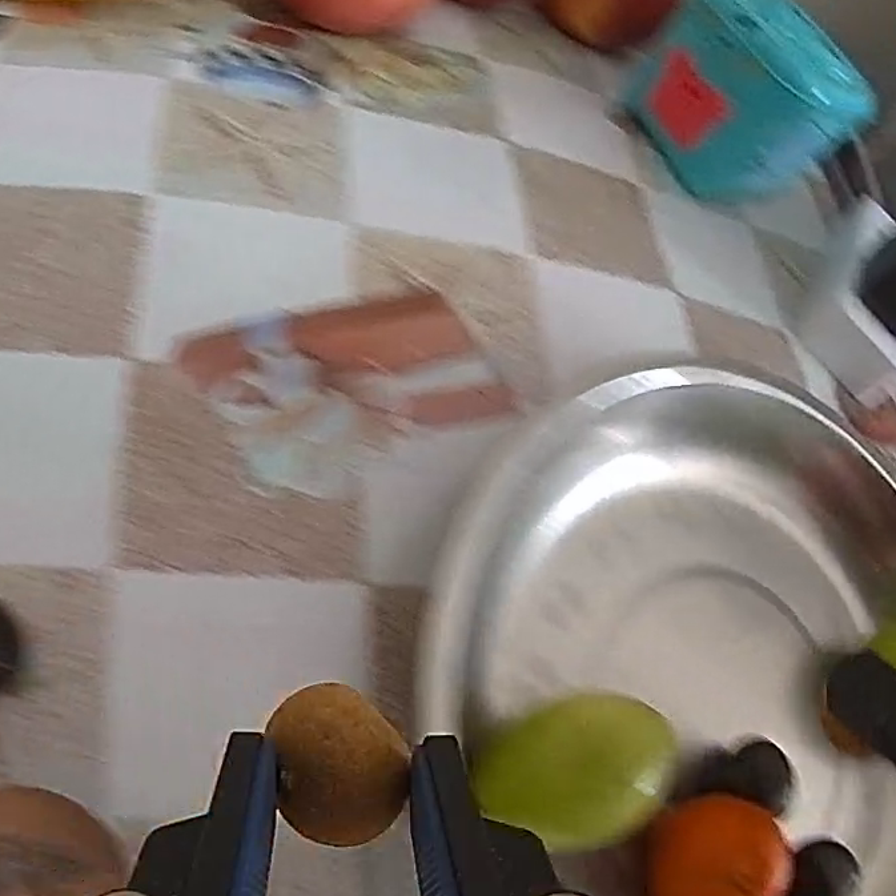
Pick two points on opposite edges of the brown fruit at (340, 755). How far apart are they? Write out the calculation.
True size: about 2.6 cm
Opposite edges: (328, 682), (356, 846)
Apparent size = sqrt((356 - 328)^2 + (846 - 682)^2) = 166 px
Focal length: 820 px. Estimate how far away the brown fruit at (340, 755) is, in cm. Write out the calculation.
Distance from the camera = focal length * true size / apparent size = 820 * 2.6 / 166 = 12.8 cm
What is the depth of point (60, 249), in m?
0.223
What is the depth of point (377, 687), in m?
0.207
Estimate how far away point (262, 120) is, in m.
0.260
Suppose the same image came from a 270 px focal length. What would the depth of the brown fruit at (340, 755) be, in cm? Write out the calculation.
Distance from the camera = focal length * true size / apparent size = 270 * 2.6 / 166 = 4.2 cm
